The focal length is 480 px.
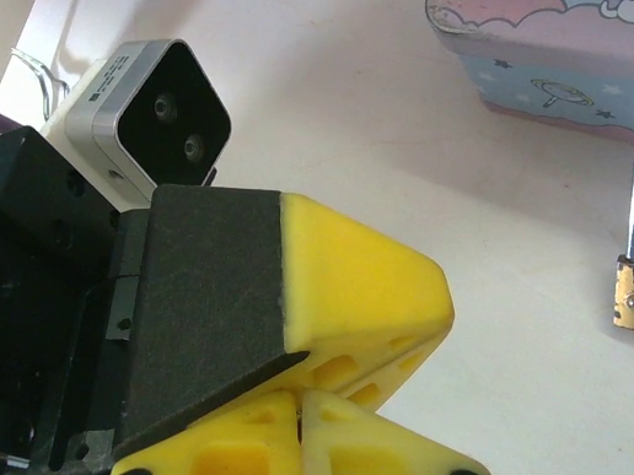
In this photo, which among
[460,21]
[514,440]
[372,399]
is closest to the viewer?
[372,399]

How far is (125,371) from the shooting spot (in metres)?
0.09

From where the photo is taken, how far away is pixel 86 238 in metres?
0.11

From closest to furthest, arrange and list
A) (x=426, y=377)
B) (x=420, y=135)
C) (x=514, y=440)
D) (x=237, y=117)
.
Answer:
(x=514, y=440) < (x=426, y=377) < (x=420, y=135) < (x=237, y=117)

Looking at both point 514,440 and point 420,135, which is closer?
point 514,440

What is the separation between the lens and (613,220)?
0.20 meters

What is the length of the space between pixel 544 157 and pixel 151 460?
201mm

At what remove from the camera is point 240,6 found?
33.1 cm

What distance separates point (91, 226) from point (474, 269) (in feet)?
0.54

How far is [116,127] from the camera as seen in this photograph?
128 mm

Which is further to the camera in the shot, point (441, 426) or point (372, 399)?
point (441, 426)

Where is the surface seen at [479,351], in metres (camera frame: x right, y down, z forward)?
(0.070, 0.049, 0.211)

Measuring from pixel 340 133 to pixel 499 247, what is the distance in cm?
10.6

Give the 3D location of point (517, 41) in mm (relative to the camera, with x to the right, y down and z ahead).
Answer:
(62, -61, 152)

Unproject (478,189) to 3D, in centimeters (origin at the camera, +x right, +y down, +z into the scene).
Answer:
(7.4, -2.2, 22.4)

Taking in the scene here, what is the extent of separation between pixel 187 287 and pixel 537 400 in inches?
6.48

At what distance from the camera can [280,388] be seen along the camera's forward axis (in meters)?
0.09

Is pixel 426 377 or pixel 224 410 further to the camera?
pixel 426 377

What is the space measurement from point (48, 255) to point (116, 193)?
0.196ft

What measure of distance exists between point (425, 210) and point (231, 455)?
182mm

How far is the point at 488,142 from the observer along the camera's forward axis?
226 millimetres

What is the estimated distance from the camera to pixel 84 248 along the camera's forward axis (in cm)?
10.7

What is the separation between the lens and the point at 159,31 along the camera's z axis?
374 millimetres
